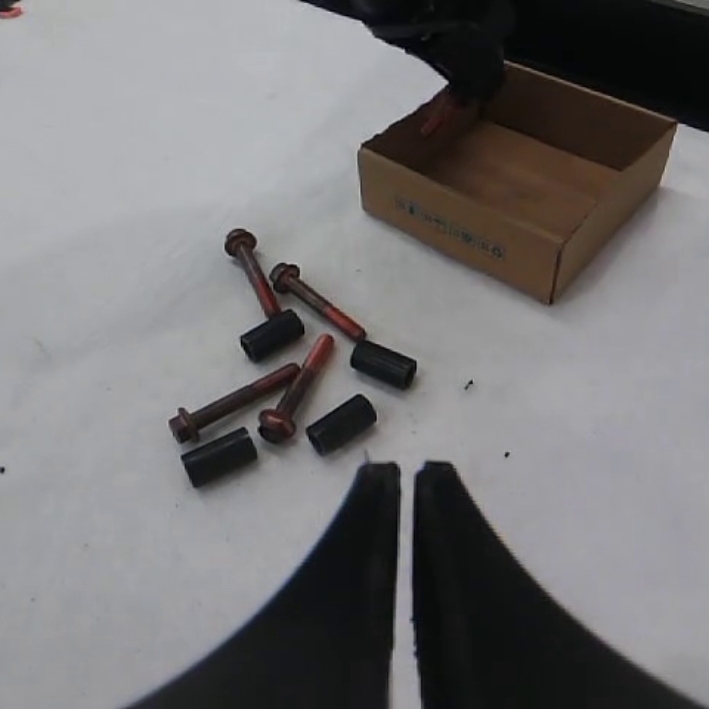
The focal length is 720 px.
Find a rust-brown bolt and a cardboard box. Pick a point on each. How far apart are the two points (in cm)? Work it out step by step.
Rust-brown bolt: pixel (185, 427), depth ≈ 36.2 cm
Cardboard box: pixel (523, 185), depth ≈ 51.2 cm
Gap in the image plane ≈ 24.5 cm
Depth gap = 51.2 − 36.2 = 15.0 cm
Distance = √(gap in the image plane² + depth gap²) = √(24.5² + 15.0²) = 28.7 cm
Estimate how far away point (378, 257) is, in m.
0.463
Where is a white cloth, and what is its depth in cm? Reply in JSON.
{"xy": [678, 409], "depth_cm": 38.0}
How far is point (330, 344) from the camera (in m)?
0.407
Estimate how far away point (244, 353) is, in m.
0.411
